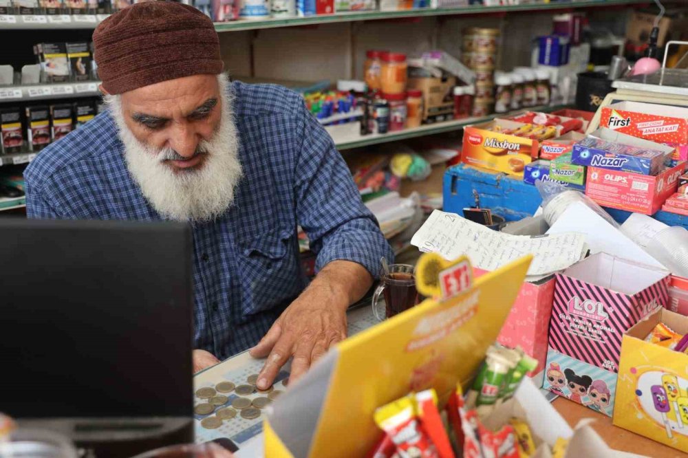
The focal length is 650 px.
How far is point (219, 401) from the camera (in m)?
1.134
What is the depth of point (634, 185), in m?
1.559
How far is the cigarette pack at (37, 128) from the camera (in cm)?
219.3
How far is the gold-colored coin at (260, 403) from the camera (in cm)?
113.0
